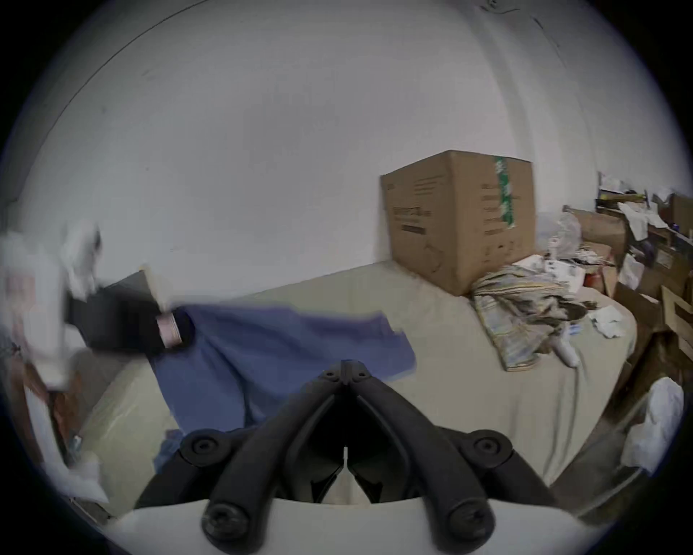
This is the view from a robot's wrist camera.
Input: the depth at the surface at (501, 355), in m?
Output: 0.358
Input: Work out how far the surface at (443, 204) is from the camera's viewpoint. Measure in m.
Output: 0.623
Input: Report the depth value at the surface at (467, 383). Measure in m.
Output: 0.331
